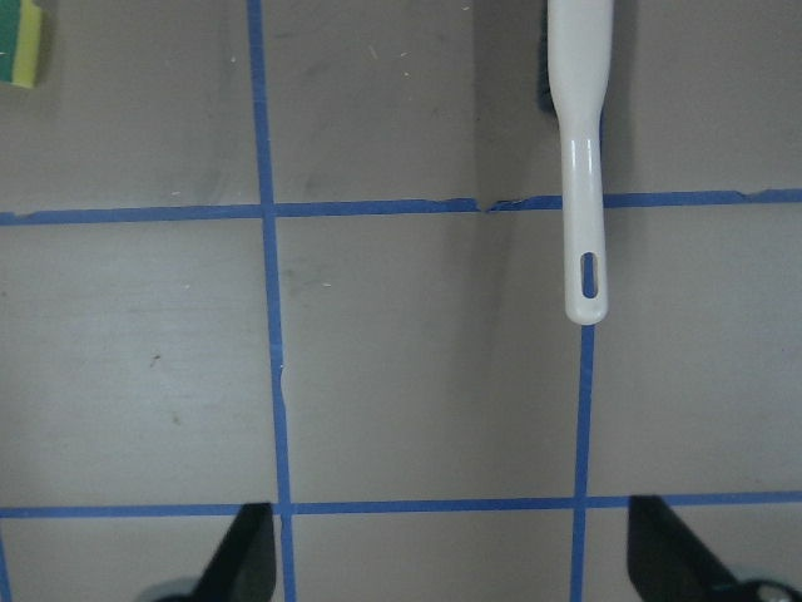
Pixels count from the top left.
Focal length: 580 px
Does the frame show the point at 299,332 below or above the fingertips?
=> The point at 299,332 appears above the fingertips in the frame.
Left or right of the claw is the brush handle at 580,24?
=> My answer: right.
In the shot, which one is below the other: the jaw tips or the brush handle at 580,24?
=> In the shot, the jaw tips are below the brush handle at 580,24.
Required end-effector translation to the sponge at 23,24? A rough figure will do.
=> Travel 271 mm to the left, 221 mm up and 251 mm forward.
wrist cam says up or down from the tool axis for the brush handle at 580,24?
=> Go up to aim at the brush handle at 580,24.
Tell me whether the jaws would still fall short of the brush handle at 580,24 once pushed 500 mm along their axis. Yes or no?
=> no
